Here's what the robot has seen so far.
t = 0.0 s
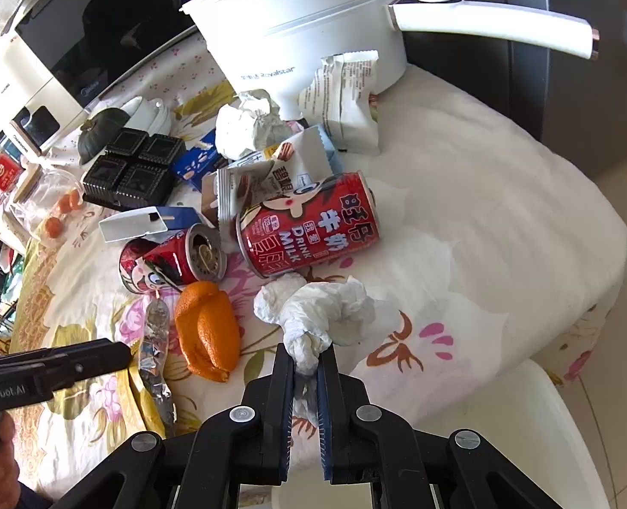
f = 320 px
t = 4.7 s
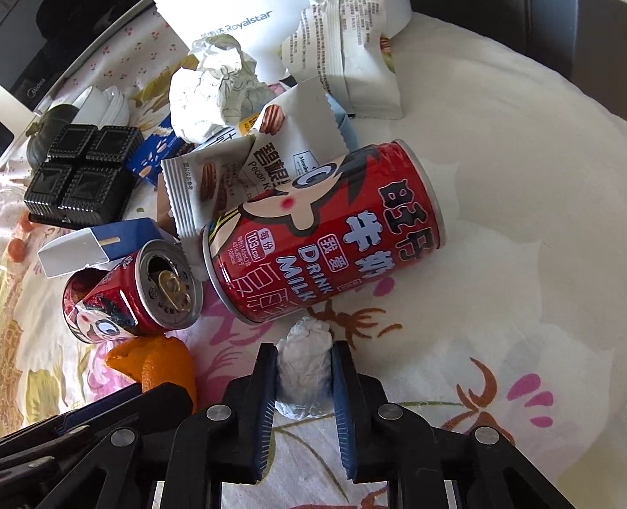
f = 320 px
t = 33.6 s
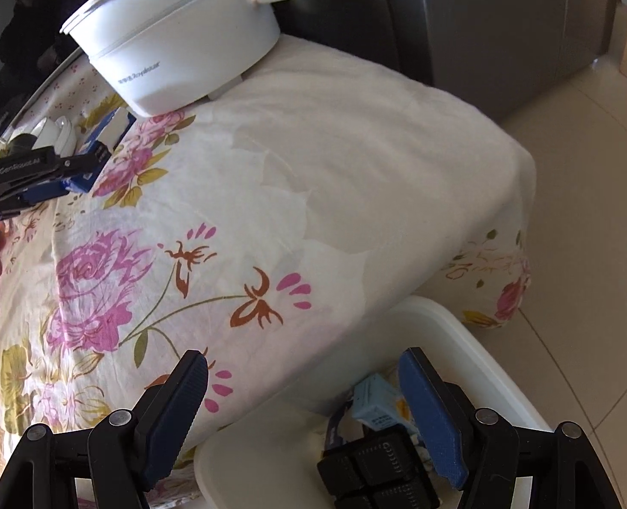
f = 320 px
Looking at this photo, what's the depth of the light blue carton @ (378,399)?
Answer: The light blue carton @ (378,399) appears at a camera distance of 0.306 m.
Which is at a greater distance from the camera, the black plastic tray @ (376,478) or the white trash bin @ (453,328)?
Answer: Of the black plastic tray @ (376,478) and the white trash bin @ (453,328), the one sitting further away is the black plastic tray.
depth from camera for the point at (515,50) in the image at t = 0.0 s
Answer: The depth of the point at (515,50) in the image at t = 0.0 s is 0.286 m.
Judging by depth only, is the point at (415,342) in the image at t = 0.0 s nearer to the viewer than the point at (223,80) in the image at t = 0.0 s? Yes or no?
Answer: Yes.
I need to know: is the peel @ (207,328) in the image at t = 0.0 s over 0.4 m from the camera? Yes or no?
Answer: No.
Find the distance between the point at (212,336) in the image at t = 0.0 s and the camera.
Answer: Measured from the camera, the point at (212,336) in the image at t = 0.0 s is 0.194 m away.
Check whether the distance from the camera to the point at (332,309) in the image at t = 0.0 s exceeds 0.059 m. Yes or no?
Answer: Yes.
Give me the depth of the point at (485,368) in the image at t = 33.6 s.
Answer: In camera coordinates, the point at (485,368) in the image at t = 33.6 s has a depth of 0.175 m.
